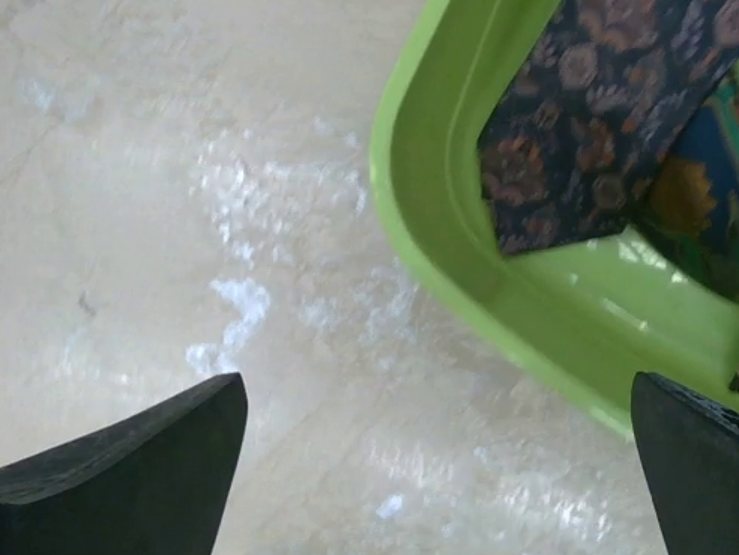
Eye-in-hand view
How far ahead of your fingertips is the green bin at column 431, row 187, counting only the way the gripper faces? I need it in inches. No need to be exact.
=> about 5 in
